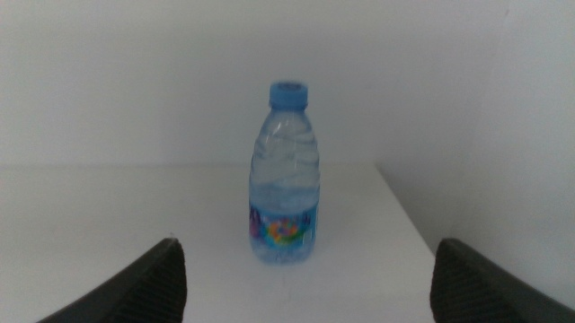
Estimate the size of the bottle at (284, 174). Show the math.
Actual size ≈ 16.8 cm
Edge pixels: (282, 263), (288, 82)
Apparent size = √((288 − 282)² + (263 − 82)²) = 181 px
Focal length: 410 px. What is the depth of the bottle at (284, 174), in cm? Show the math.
Depth = focal length × actual size ÷ apparent size = 410 × 16.8 ÷ 181 = 38.1 cm
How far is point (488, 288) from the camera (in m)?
0.088
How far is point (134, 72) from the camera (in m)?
0.504
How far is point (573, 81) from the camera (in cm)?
41.1
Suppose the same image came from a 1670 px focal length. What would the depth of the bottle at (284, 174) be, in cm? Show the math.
Depth = focal length × actual size ÷ apparent size = 1670 × 16.8 ÷ 181 = 155.0 cm
